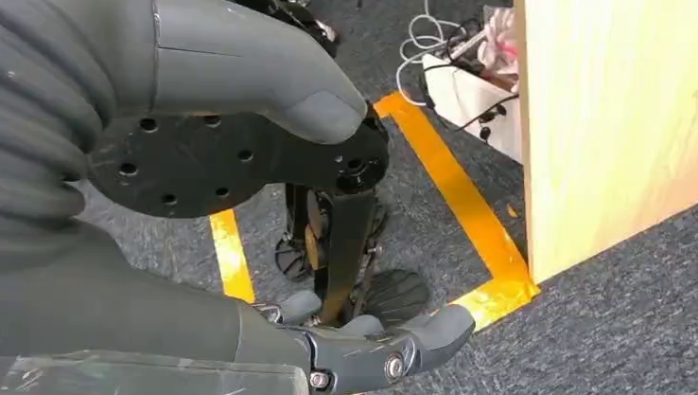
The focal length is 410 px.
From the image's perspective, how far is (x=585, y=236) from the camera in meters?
0.526

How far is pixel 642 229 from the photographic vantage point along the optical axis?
576 mm

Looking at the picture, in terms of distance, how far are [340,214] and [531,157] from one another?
0.612ft

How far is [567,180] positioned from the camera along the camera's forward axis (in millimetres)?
412

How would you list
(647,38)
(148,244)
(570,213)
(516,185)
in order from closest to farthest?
(647,38) < (570,213) < (516,185) < (148,244)

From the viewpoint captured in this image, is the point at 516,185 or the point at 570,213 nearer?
the point at 570,213

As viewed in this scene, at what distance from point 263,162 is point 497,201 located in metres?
0.544

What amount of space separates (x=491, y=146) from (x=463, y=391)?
0.449m

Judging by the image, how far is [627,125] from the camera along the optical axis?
14.88 inches

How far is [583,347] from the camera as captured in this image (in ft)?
1.730

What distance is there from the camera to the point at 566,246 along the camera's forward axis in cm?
52.9

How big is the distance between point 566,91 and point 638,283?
1.263ft

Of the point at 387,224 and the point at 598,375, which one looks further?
the point at 387,224

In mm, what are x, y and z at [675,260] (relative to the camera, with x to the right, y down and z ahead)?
(457, 88, 546)

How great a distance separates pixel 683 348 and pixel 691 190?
209 millimetres

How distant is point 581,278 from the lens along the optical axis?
57.8 centimetres

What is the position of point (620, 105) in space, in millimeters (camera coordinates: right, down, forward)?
(241, -81, 353)

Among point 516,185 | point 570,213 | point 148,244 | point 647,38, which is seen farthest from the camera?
point 148,244

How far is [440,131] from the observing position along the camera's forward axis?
33.34 inches

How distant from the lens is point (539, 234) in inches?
18.98

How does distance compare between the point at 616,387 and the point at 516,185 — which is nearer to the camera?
the point at 616,387

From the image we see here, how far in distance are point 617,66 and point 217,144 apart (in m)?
0.307

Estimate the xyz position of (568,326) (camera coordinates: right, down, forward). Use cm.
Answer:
(30.6, 17.9, 54.7)
